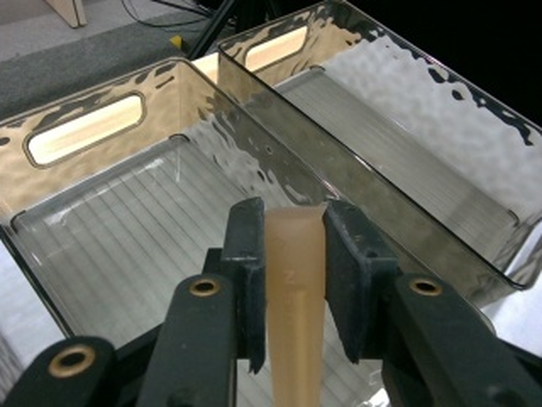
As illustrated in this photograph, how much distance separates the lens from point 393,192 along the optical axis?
228 millimetres

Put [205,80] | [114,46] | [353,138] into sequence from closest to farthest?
1. [205,80]
2. [353,138]
3. [114,46]

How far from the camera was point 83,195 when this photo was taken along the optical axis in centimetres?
27.0

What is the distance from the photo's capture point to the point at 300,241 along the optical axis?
0.307ft

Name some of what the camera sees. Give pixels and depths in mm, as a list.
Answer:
- flat tan utensil handle [293, 280]: 92 mm

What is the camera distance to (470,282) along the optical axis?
219mm

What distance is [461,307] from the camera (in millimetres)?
66

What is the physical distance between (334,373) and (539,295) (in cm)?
18.7

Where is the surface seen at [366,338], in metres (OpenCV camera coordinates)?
(0.020, 0.029, 0.079)

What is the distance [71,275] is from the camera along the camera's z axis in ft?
0.769

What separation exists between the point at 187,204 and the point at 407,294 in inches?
9.19

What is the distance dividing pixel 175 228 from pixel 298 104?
18.3cm

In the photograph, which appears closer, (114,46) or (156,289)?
(156,289)

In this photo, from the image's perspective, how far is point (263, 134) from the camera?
0.801 ft

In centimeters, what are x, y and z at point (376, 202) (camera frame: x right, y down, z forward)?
(6.9, -0.1, 24.1)

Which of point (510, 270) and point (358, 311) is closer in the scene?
point (358, 311)

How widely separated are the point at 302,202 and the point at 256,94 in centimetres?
9.1

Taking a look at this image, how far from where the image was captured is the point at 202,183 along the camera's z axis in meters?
0.298
